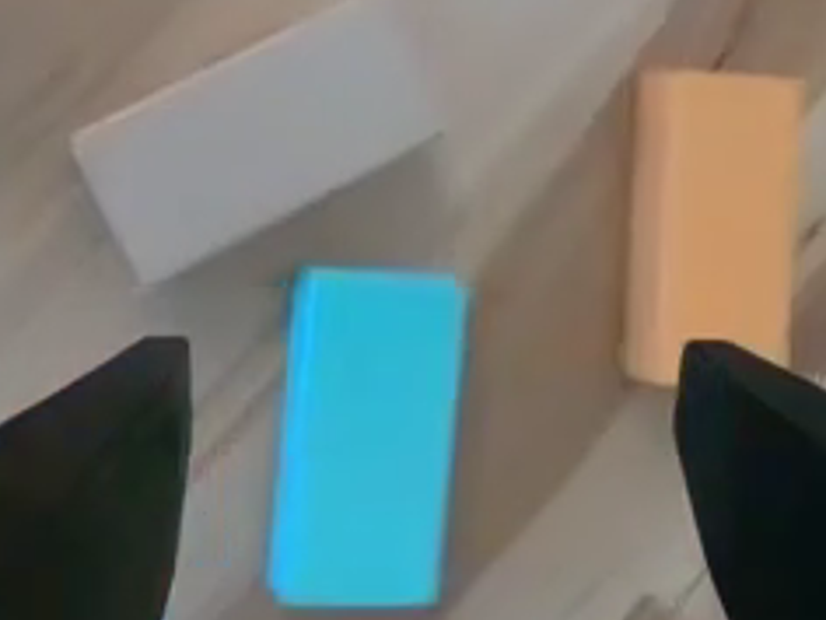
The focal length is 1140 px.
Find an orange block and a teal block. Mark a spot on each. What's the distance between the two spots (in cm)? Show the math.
Orange block: pixel (719, 120), depth: about 21.8 cm
Teal block: pixel (379, 324), depth: about 20.4 cm
Offset across the image: about 7.6 cm
Depth offset = 21.8 - 20.4 = 1.4 cm
Straight-line distance = sqrt(offset across the image^2 + depth offset^2) = sqrt(7.6^2 + 1.4^2) = 7.7 cm
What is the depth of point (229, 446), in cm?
21.0
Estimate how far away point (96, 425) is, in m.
0.084
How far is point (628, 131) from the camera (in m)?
0.227
